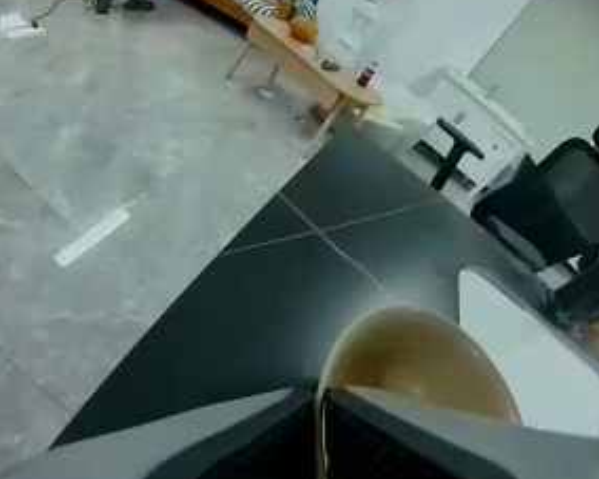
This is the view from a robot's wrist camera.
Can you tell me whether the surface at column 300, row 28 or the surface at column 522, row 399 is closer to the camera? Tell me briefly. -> the surface at column 522, row 399
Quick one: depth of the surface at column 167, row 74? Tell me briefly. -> Somewhere near 1.677 m.
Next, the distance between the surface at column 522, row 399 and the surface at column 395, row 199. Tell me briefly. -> Estimated: 0.233 m.
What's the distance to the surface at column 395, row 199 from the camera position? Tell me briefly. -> 0.327 m, roughly.
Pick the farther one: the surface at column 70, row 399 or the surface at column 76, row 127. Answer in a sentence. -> The surface at column 76, row 127 is further away.
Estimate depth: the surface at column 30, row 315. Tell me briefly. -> Maybe 0.708 m.
